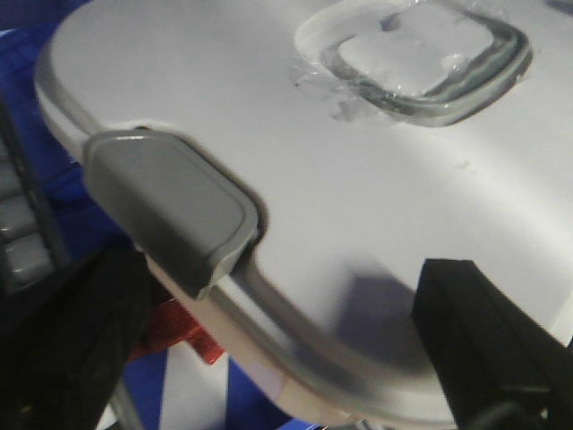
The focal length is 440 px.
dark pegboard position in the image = not found
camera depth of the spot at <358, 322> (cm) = 11.1
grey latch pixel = <170, 202>
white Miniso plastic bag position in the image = no white Miniso plastic bag in this image
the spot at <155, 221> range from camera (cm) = 12.6
